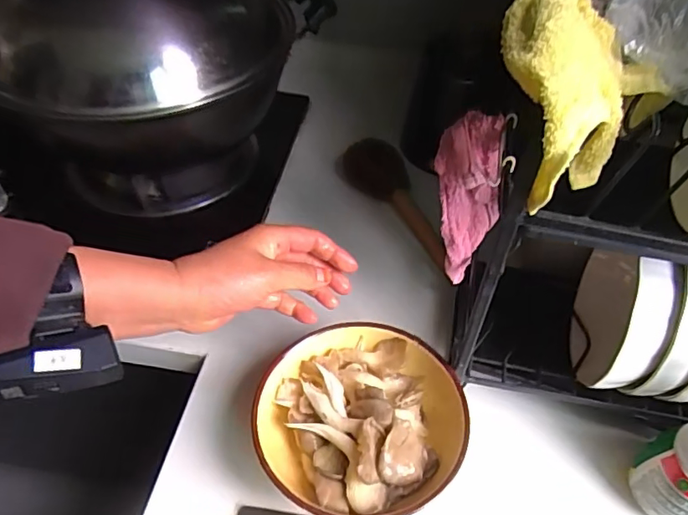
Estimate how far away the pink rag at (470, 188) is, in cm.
44.9
